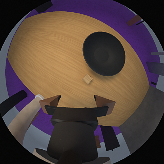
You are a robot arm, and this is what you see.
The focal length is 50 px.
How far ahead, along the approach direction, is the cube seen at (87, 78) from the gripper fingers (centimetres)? 9.2 cm
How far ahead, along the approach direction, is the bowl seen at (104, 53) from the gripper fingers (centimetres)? 11.9 cm
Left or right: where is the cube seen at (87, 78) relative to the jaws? right
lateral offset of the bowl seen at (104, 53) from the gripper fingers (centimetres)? 12.0 cm right
